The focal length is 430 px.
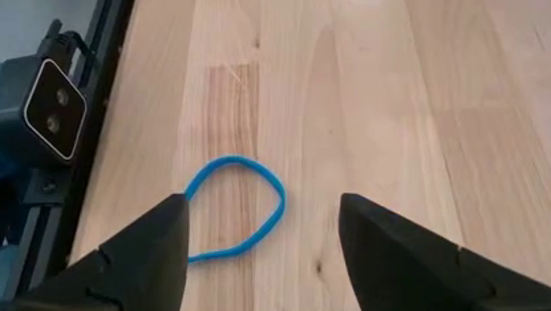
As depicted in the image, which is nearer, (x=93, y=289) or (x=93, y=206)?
(x=93, y=289)

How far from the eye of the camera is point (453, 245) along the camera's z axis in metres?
0.081

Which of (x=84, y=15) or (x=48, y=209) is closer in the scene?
(x=48, y=209)

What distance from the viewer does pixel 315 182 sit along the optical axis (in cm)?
22.4

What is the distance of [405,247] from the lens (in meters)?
0.079

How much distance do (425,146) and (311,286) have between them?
9.3 centimetres

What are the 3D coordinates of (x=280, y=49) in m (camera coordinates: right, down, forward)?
(0.003, -0.067, 0.273)

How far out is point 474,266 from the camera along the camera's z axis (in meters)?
0.072

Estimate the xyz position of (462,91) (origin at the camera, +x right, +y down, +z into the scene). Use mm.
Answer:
(101, -36, 246)

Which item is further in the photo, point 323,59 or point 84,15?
point 84,15

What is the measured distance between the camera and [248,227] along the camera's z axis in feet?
0.703

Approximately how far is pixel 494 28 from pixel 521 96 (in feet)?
0.166

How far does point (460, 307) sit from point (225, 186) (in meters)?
0.170

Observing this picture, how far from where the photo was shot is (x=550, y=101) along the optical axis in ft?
0.782

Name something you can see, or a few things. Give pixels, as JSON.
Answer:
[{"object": "blue rubber band", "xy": [234, 207]}]

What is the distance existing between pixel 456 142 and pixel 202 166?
132 mm

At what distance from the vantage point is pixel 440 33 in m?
0.269

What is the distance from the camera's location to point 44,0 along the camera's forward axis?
158.0 cm
